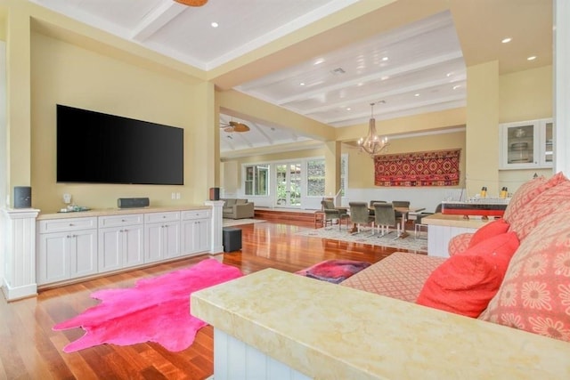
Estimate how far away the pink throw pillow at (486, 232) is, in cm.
173.6
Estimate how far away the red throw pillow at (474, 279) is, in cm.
91.9
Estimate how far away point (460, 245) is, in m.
2.143
